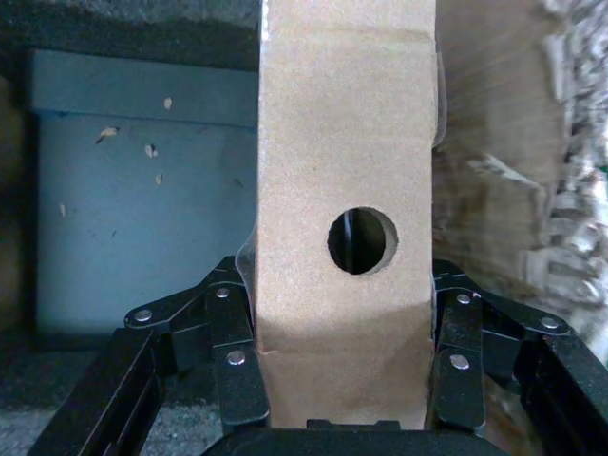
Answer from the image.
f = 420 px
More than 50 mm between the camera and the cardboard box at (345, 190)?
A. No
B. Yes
B

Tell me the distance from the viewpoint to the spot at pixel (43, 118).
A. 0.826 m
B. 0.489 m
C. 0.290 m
C

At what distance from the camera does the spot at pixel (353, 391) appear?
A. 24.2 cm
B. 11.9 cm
B

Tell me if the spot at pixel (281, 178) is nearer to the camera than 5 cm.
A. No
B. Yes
A

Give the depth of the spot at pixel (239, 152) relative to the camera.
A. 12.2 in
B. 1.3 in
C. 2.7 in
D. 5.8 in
A

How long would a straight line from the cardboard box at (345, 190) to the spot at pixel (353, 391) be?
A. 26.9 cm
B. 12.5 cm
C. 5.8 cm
C

